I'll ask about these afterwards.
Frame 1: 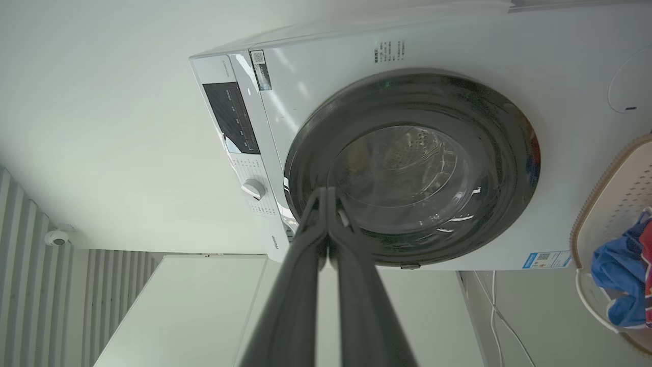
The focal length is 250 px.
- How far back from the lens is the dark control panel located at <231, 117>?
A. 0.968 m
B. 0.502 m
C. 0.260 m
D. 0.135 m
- B. 0.502 m
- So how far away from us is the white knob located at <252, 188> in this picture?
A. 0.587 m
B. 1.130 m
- A. 0.587 m
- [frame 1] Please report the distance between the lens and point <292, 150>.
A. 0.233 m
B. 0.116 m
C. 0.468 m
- C. 0.468 m
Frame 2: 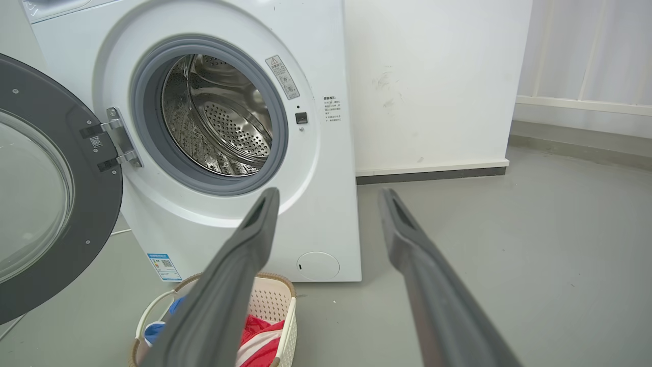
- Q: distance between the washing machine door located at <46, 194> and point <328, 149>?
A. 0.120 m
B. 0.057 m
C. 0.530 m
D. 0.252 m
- C. 0.530 m
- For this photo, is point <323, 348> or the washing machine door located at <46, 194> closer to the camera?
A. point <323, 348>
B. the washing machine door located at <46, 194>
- B. the washing machine door located at <46, 194>
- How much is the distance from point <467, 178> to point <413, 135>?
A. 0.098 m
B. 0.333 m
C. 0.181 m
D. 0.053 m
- B. 0.333 m
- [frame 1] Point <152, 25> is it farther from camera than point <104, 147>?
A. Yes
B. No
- B. No
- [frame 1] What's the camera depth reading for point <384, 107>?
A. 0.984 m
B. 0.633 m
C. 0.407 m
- C. 0.407 m
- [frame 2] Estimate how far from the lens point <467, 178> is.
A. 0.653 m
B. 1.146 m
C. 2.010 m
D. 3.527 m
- B. 1.146 m
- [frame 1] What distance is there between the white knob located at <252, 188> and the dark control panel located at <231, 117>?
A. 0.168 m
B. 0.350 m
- A. 0.168 m
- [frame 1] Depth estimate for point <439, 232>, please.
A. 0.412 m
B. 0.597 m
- B. 0.597 m
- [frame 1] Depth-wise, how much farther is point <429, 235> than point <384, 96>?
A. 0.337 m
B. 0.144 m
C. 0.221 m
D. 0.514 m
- C. 0.221 m
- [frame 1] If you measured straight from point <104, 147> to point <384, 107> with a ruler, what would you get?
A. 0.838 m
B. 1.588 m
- B. 1.588 m
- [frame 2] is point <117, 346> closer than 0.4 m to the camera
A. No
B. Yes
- A. No
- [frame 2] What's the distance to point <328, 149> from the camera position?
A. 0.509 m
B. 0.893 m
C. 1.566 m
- A. 0.509 m
